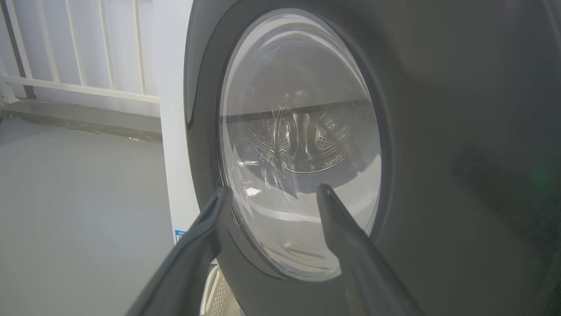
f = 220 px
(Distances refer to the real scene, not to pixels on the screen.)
I want to know how far the spot at [140, 129] is from the spot at [152, 84].

Approx. 10.1 inches

whether the spot at [140, 129] is farther from the viewer than the spot at [79, 302]

Yes

What depth does the camera see the spot at [152, 84] at?

Approx. 45.8 inches

please estimate depth for the spot at [126, 180]

Approx. 34.9 inches

What's nearer the camera in this picture, the spot at [126, 233] or the spot at [74, 26]?

The spot at [126, 233]

How far off is the spot at [129, 177] from whoever took this picture?

Approx. 35.6 inches

